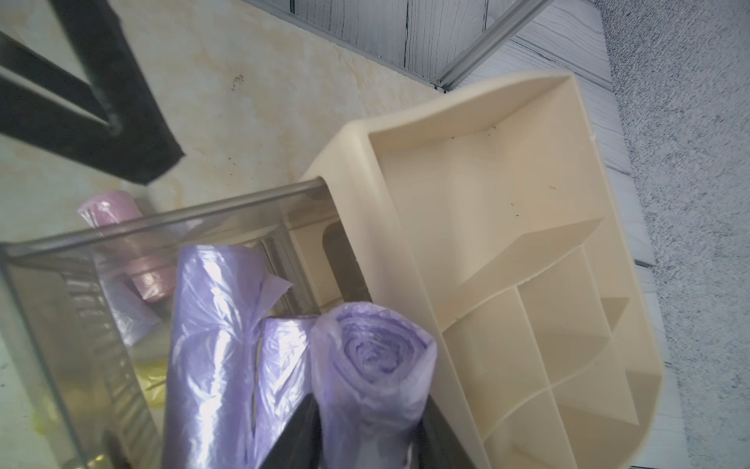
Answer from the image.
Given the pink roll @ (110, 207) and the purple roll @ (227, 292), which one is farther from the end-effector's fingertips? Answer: pink roll
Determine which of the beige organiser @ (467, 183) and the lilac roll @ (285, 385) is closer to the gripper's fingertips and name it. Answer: lilac roll
